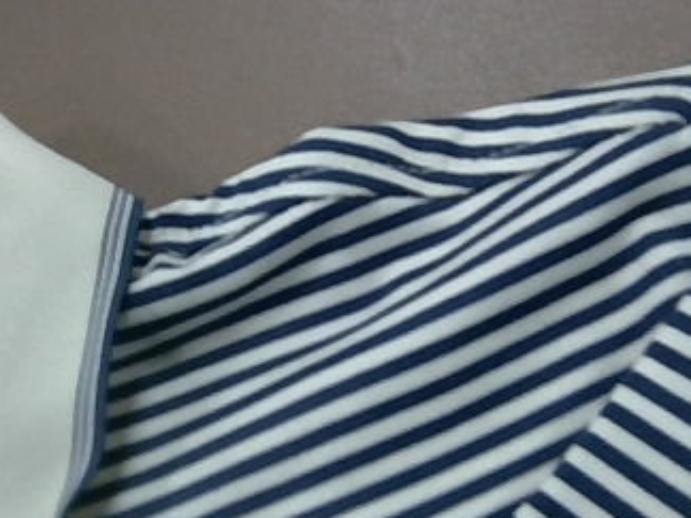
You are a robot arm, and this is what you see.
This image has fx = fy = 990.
Depth ordering question: point column 133, row 20 in front of point column 689, row 446 relative to the camera? Write 1 for yes and 0 for no. -> 0
Give me the depth of point column 15, row 273. Report lengths in millimeters. Reply in plain English. -> Point column 15, row 273 appears at a camera distance of 195 millimetres.
So how far away from us is point column 30, row 380 in this picture in millimeters? Reply in plain English. -> Point column 30, row 380 is at a depth of 188 millimetres.
What's the spatial distance between point column 133, row 20 and point column 468, row 450 in millimeters? Reply in plain English. -> The straight-line distance between point column 133, row 20 and point column 468, row 450 is 127 millimetres.
Say how far point column 15, row 273 is from point column 30, row 380. Report lengths in millimeters. Reply in plain English. -> The real-world distance between point column 15, row 273 and point column 30, row 380 is approximately 22 millimetres.
